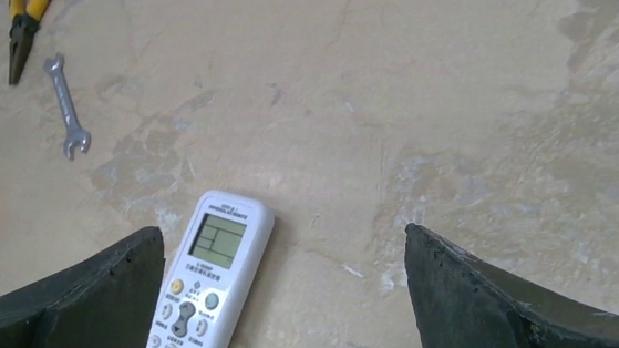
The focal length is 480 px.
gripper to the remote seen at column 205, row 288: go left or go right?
left
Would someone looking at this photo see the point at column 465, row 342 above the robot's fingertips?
no
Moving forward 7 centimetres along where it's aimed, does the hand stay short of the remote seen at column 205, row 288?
no
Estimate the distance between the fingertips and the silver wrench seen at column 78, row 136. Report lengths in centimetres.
approx. 29.4 centimetres
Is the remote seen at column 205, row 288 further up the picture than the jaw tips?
no
